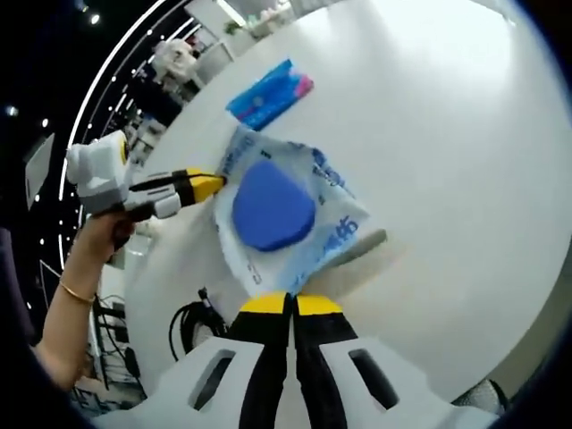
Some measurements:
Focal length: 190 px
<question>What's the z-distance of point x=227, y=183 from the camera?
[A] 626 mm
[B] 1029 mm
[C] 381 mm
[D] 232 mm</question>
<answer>[D] 232 mm</answer>
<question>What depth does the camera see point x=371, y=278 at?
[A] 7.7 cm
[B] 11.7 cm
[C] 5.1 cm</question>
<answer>[B] 11.7 cm</answer>
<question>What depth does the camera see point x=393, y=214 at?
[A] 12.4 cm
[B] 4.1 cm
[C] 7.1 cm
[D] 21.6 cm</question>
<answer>[A] 12.4 cm</answer>
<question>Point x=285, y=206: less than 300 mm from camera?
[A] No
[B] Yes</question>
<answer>[B] Yes</answer>
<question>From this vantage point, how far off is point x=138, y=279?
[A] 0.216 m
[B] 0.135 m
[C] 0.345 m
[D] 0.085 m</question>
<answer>[C] 0.345 m</answer>
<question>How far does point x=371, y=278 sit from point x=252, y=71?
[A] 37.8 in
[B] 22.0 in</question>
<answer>[B] 22.0 in</answer>
